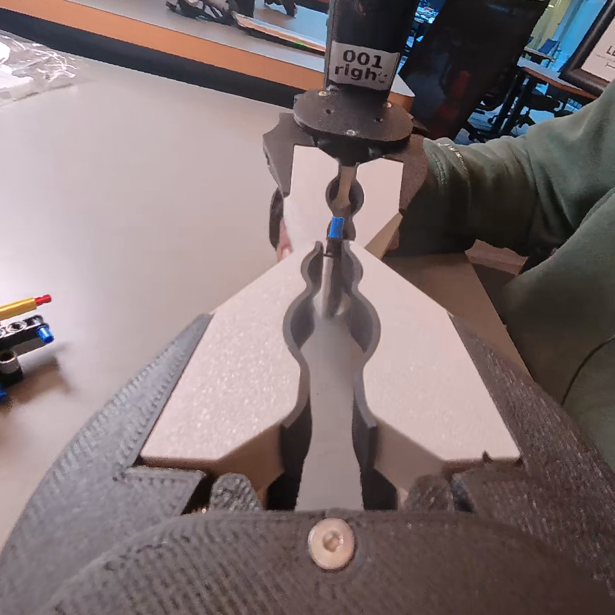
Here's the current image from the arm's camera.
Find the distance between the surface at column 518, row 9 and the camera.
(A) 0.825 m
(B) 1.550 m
A
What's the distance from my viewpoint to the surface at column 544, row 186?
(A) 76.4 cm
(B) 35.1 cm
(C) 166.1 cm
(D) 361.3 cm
B
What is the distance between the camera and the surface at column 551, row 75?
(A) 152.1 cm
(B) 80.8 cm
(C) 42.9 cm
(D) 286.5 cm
D
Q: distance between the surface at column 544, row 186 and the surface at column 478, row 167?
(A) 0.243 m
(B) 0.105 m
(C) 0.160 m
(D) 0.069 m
D
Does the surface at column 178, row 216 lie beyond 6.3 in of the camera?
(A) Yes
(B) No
A
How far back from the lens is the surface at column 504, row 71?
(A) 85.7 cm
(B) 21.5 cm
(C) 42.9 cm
A
